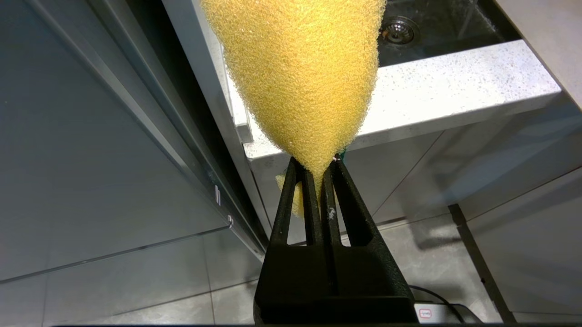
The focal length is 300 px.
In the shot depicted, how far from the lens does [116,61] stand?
7.14 inches

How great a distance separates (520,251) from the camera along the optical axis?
869mm

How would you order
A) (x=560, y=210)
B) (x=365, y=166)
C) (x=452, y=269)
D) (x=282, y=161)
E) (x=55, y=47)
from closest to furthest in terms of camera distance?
(x=55, y=47)
(x=282, y=161)
(x=365, y=166)
(x=560, y=210)
(x=452, y=269)

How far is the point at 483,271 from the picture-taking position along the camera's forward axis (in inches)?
42.20

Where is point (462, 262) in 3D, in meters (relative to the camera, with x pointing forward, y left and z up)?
(1.135, -0.659, -0.367)

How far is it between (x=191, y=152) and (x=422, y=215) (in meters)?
1.079

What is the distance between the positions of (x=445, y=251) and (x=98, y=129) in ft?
4.132

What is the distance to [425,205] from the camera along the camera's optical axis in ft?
3.272

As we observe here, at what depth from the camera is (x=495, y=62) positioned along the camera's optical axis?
42.5 cm

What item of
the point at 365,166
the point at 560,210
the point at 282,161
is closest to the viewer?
the point at 282,161

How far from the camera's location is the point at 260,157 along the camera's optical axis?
1.171 ft

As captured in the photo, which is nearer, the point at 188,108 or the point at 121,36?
the point at 121,36

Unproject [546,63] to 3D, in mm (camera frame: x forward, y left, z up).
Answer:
(426, -370, 151)

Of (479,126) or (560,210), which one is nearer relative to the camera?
(479,126)

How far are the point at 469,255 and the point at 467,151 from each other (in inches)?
29.79

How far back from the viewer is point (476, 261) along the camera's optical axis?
3.614 ft

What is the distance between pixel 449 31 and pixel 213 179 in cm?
72.8

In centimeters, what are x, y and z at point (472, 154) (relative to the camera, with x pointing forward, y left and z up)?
(60.9, -37.4, 2.7)

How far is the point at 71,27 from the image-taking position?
0.152 metres

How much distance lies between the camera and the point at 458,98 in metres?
0.401

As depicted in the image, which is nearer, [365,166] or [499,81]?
[499,81]

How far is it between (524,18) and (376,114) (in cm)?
32.8

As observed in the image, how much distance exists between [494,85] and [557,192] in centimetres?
48.4
